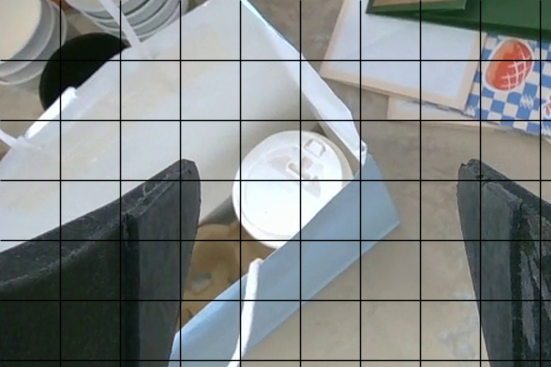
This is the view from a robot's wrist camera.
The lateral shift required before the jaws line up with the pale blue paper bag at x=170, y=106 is 10.1 cm left.
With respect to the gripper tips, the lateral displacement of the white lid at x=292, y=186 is 2.8 cm left.
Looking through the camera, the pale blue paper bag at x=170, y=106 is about 34.1 cm away.
